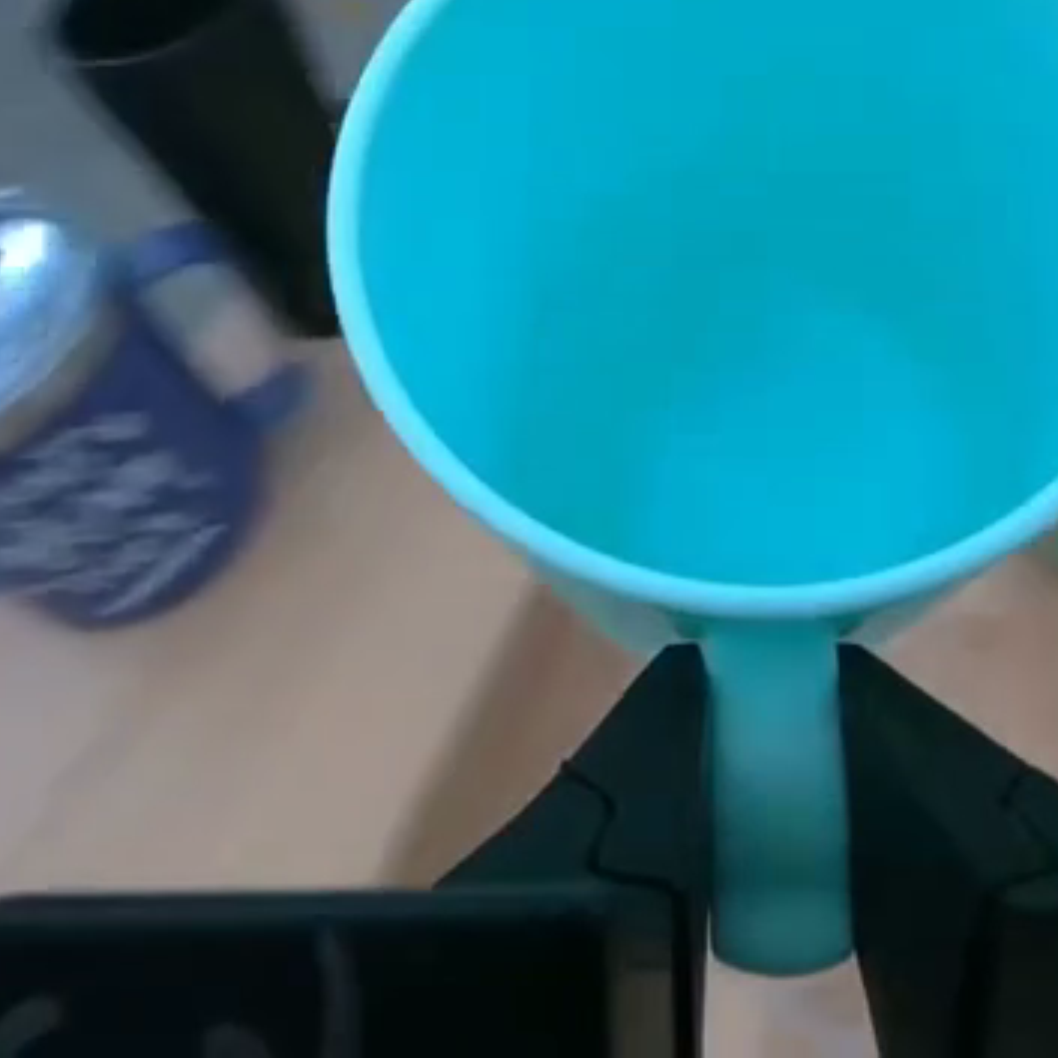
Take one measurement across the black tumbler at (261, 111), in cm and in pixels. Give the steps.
True size ~ 5.9 cm
Opposite edges: (177, 182), (308, 72)
Size in pixels = sqrt((308 - 177)**2 + (182 - 72)**2) = 171 px
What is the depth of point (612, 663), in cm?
46.5
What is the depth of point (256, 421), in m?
0.353
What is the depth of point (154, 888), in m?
0.287
